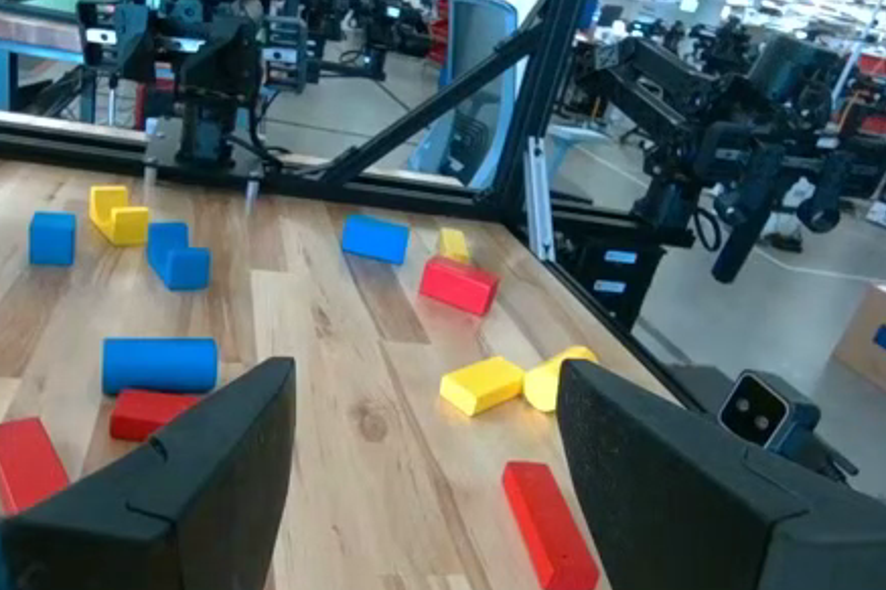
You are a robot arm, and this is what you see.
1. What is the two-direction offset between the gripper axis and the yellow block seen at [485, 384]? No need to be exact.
59 mm right and 160 mm down
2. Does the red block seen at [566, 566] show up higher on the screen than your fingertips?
no
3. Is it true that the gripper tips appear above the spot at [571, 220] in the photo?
no
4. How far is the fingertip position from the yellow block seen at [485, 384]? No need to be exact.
337 mm
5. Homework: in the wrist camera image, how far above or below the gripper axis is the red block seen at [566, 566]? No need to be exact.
176 mm down
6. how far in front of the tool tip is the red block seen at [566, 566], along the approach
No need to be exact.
145 mm
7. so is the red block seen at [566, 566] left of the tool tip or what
no
